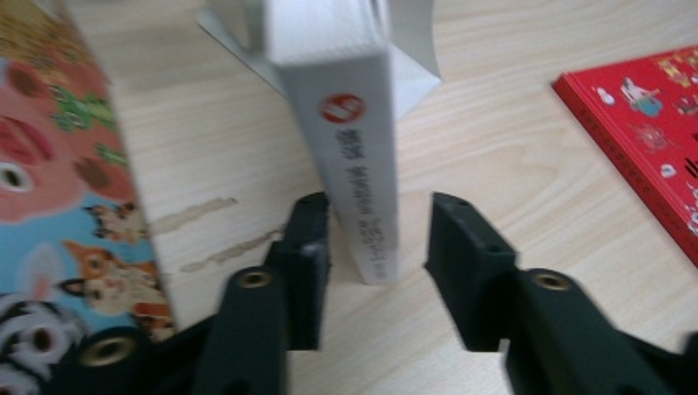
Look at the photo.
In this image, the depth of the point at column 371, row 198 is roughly 8.4cm.
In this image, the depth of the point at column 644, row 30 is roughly 30.3cm.
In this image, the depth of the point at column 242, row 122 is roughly 18.8cm.
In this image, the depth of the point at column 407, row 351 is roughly 14.9cm.
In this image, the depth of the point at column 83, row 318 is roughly 10.0cm.
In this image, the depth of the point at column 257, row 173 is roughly 17.6cm.
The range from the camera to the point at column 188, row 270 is 14.9cm.
